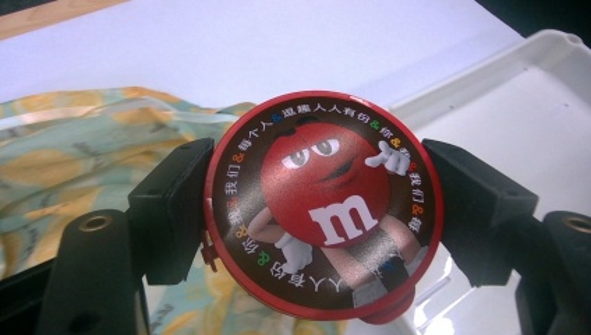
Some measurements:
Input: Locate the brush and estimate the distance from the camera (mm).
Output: No brush in view, so I can't say.
